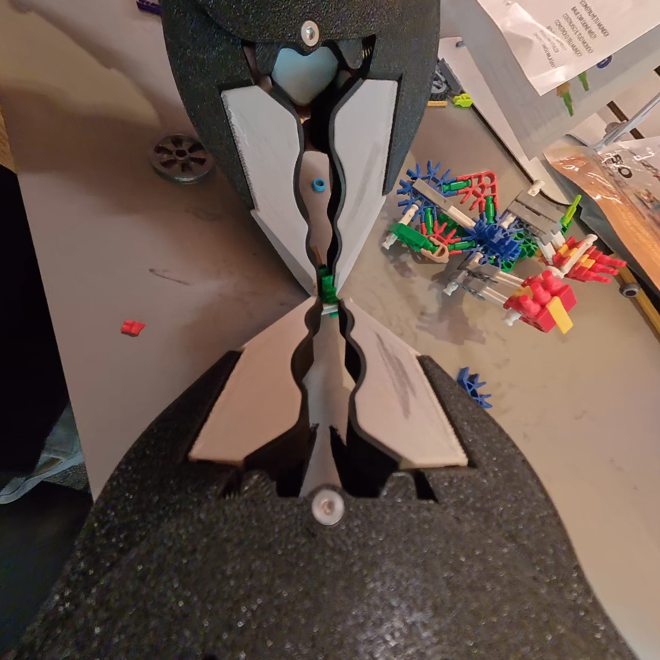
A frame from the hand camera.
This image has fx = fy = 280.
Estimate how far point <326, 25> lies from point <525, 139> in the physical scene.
~21.4 cm

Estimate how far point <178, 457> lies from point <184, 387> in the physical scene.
~8.7 cm

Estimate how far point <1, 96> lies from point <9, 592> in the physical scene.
~67.5 cm

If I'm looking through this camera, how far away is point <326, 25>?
Close to 8.7 cm.

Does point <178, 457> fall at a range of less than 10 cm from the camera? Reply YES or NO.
YES

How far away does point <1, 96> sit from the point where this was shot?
Around 16.9 cm.

